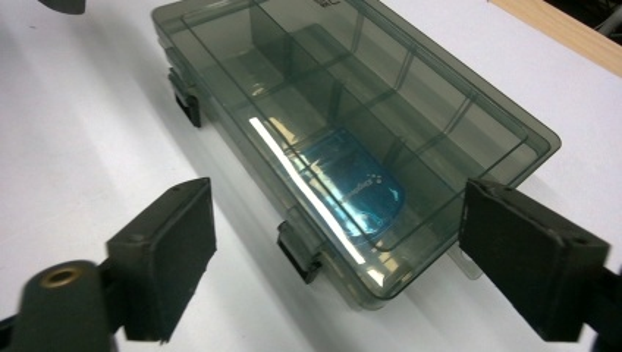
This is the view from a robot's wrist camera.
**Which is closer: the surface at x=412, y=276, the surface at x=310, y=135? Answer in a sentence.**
In the comparison between the surface at x=412, y=276 and the surface at x=310, y=135, the closer to the camera is the surface at x=412, y=276.

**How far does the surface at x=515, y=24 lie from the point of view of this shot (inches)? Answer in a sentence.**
The distance from the camera to the surface at x=515, y=24 is 11.4 inches.

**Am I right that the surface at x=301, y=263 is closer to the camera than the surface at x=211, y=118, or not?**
Yes

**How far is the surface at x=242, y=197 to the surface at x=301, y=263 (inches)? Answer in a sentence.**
In the real scene, the surface at x=242, y=197 and the surface at x=301, y=263 are separated by 2.3 inches, point to point.

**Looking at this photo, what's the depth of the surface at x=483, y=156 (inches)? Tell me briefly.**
The depth of the surface at x=483, y=156 is 8.0 inches.

